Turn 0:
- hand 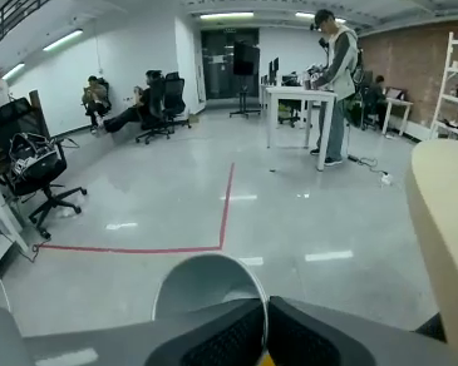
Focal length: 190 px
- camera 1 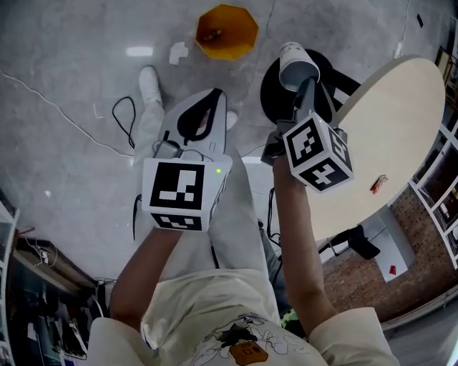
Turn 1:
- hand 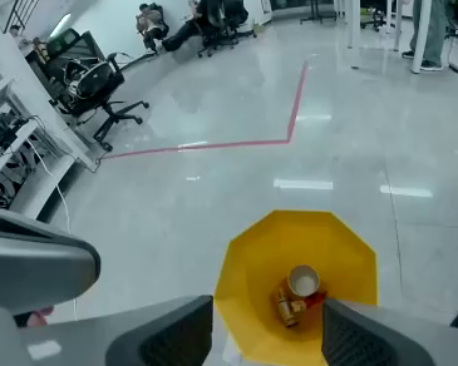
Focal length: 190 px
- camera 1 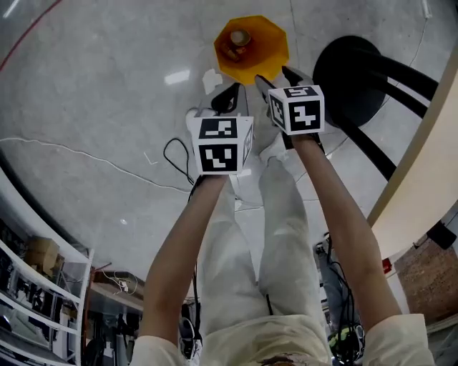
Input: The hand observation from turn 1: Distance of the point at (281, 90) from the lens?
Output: 1.21 m
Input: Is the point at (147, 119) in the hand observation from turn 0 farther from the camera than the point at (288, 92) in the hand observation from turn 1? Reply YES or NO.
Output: YES
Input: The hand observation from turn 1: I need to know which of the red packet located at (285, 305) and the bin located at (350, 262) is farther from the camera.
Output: the red packet
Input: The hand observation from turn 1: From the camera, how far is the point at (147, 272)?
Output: 0.65 m
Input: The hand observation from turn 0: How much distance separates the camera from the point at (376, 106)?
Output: 3.15 m
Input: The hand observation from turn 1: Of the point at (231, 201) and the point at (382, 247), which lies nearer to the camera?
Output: the point at (382, 247)
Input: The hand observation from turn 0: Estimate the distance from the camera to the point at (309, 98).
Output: 1.47 m
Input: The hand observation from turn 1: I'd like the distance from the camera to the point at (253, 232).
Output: 0.30 m
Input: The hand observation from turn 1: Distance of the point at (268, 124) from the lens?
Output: 0.97 m
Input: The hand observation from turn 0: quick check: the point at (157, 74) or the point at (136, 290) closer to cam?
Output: the point at (136, 290)
